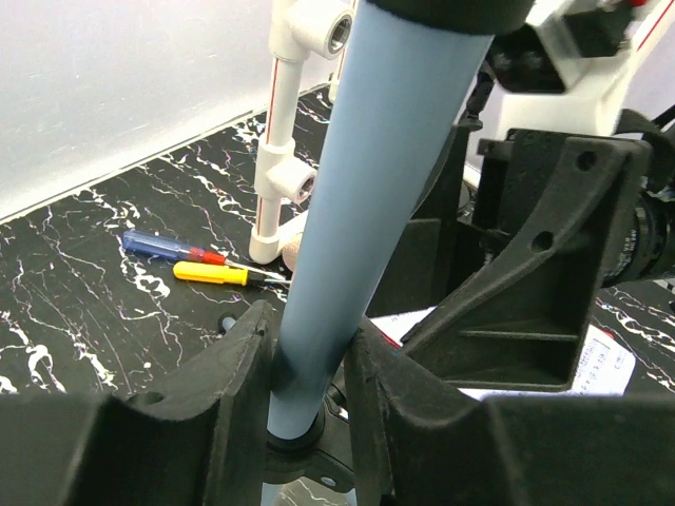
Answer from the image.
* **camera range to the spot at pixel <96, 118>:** 22 in
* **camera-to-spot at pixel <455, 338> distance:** 7 in
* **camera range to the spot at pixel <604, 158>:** 6 in
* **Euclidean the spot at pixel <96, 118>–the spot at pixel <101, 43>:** 4 in
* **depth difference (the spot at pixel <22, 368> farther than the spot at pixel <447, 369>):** 9 in
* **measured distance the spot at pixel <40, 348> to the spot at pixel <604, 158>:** 19 in
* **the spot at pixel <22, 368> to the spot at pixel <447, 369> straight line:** 16 in
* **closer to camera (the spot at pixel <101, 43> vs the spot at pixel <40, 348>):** the spot at pixel <40, 348>
